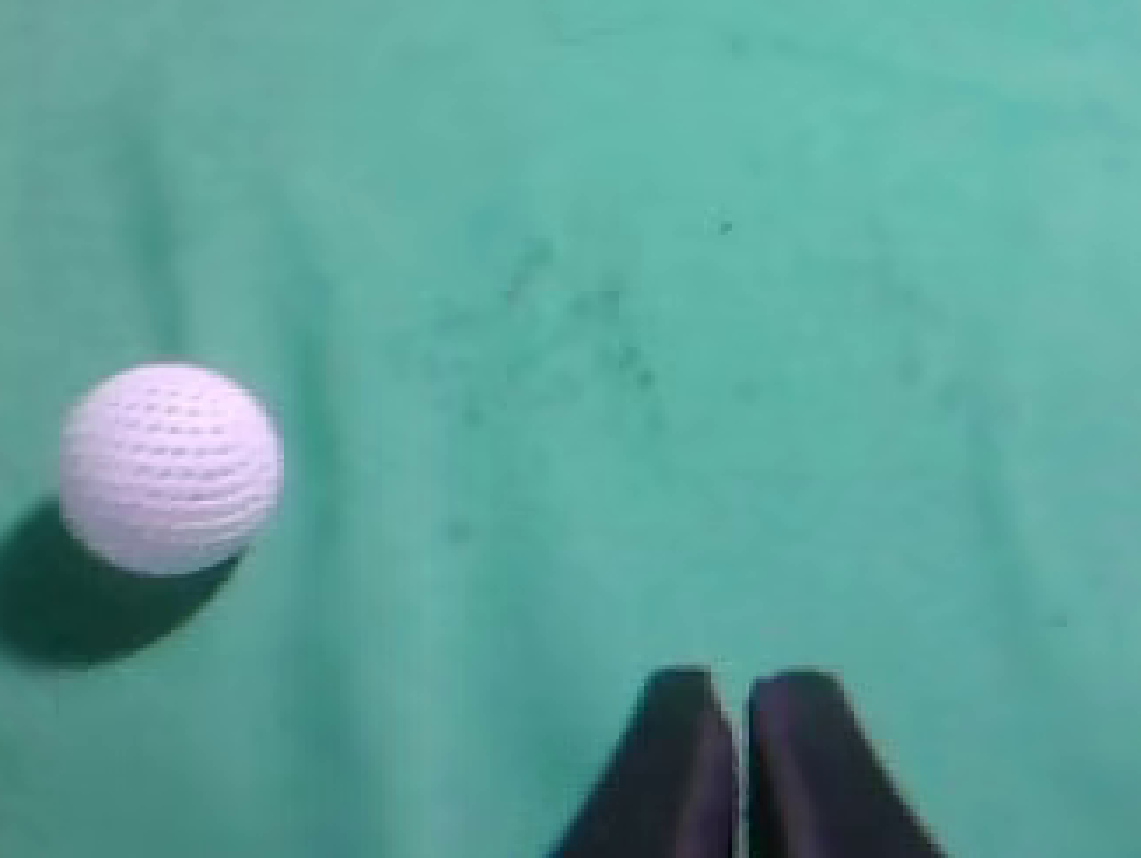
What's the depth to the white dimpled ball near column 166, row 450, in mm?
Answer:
302 mm
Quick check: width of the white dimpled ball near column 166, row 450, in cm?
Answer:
3.8 cm
